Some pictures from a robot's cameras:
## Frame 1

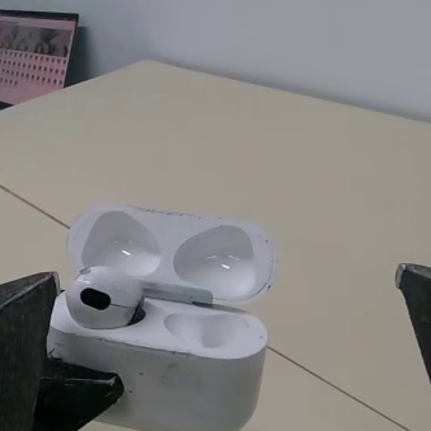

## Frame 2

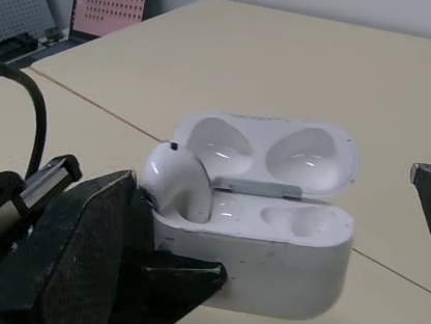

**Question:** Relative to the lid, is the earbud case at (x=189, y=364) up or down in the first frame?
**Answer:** down

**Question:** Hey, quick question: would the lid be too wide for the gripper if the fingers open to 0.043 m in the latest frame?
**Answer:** Nope

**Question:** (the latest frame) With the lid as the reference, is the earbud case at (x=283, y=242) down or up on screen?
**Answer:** down

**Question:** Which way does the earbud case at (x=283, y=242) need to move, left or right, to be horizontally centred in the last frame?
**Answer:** left

